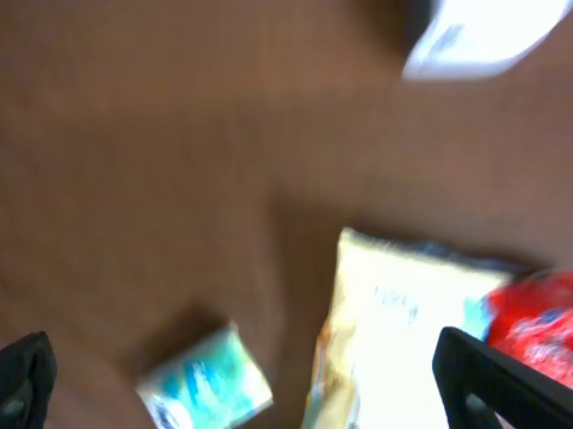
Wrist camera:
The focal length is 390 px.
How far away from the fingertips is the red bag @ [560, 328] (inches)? Approx. 9.7 inches.
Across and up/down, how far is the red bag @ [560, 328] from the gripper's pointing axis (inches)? 7.7 inches to the right, 3.8 inches down.
